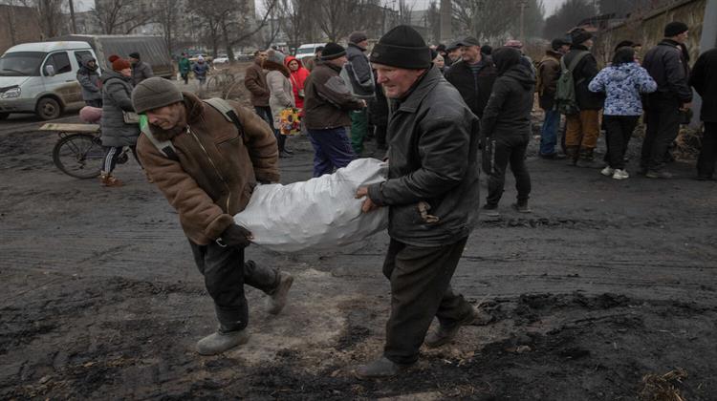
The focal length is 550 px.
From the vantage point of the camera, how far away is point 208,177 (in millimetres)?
3131

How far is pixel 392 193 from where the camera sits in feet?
8.87

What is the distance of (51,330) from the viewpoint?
12.8 feet

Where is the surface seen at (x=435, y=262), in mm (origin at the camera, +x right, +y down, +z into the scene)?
(397, 318, 2830)

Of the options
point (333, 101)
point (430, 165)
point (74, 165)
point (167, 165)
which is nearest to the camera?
point (430, 165)

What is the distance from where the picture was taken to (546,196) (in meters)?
6.86

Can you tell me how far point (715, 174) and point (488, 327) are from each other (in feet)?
19.1

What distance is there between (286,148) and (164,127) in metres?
7.56

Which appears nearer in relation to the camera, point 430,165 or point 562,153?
point 430,165

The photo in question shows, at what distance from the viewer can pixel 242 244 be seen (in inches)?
123

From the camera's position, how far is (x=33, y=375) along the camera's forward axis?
3350mm

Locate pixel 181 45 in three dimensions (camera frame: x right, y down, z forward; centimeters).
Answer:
(-1639, -1436, 5066)

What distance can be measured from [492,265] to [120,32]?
4589cm

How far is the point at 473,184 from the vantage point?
2826 millimetres

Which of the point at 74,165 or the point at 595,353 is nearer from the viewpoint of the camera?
the point at 595,353

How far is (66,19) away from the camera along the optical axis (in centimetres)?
3994

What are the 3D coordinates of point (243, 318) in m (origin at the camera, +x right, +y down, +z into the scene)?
(-0.74, 0.76, 3.54)

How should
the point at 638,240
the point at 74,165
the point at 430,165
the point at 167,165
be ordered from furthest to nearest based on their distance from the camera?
the point at 74,165
the point at 638,240
the point at 167,165
the point at 430,165

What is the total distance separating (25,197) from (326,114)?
4635mm

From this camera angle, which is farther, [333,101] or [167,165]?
[333,101]

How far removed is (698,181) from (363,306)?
5611mm

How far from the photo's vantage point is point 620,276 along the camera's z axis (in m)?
4.39

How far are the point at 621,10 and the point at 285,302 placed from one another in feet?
111
